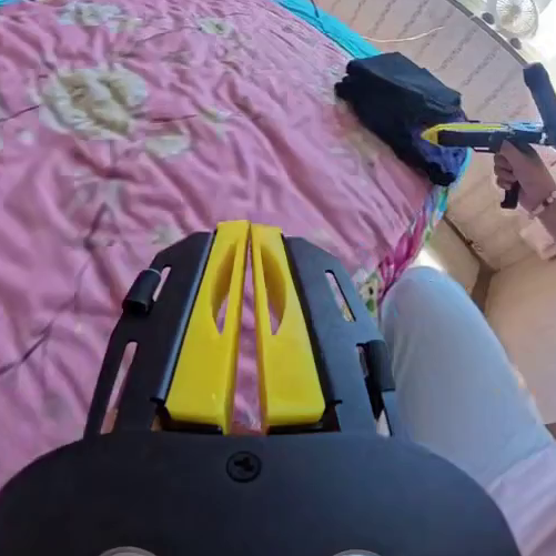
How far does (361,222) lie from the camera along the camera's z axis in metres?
0.41

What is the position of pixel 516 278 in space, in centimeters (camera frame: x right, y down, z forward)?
(116.6, 4.9, 128.6)

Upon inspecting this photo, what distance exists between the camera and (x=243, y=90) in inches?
16.42

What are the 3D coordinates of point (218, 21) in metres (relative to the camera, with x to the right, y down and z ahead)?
(-0.118, -0.519, 0.487)

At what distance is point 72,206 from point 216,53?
1.252 ft

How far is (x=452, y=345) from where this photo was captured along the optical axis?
35.7 cm

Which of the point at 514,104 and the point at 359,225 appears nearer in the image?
the point at 359,225

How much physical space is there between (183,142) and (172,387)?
13.09 inches

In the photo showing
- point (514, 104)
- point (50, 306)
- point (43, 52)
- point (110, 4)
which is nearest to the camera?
point (50, 306)

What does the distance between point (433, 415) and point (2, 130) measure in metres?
0.58

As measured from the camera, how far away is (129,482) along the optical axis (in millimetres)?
47

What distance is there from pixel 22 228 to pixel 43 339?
0.10 m

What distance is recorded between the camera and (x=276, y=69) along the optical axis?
496 millimetres

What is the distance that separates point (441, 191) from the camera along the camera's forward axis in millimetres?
580

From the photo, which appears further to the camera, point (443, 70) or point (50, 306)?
point (443, 70)

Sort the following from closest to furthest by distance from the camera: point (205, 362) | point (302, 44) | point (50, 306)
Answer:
1. point (205, 362)
2. point (50, 306)
3. point (302, 44)

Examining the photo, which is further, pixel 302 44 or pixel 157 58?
pixel 302 44

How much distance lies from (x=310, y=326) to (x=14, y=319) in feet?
0.80

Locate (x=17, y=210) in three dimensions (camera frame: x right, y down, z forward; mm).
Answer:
(-243, -53, 223)

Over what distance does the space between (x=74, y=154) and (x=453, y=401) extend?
0.50 m

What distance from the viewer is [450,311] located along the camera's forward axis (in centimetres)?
39.2

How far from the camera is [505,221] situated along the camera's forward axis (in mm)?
1289

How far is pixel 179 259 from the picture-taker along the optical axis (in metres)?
0.10
